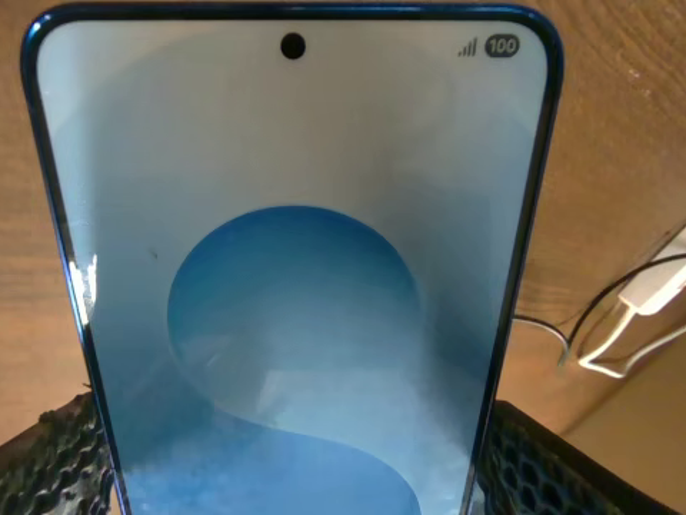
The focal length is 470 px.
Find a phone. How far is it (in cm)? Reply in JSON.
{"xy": [295, 145], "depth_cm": 6.6}
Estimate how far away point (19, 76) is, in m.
0.126
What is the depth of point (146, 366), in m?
0.081
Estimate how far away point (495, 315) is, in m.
0.079
